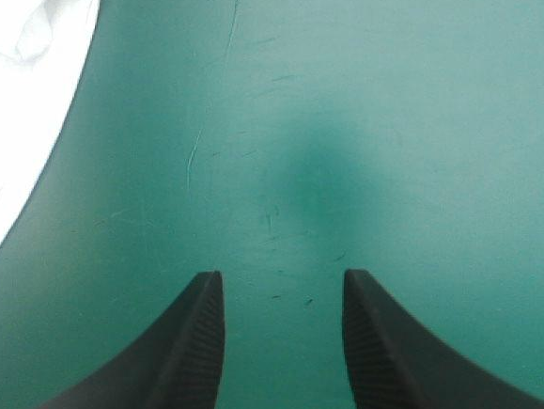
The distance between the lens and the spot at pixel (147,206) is 266 millimetres.
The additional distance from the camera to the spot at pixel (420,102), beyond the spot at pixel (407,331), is 157 millimetres.
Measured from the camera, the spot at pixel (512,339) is 260 millimetres away.
